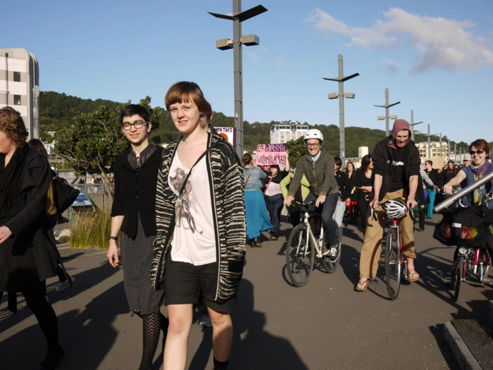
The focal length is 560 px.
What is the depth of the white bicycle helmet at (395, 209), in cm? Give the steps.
Opposite edges: (384, 208), (407, 208)
Real span ~ 27.9 cm
Span in the image = 407 - 384 = 23 px
Distance = focal length * real span / span in the image = 560 * 27.9 / 23 = 679.3 cm
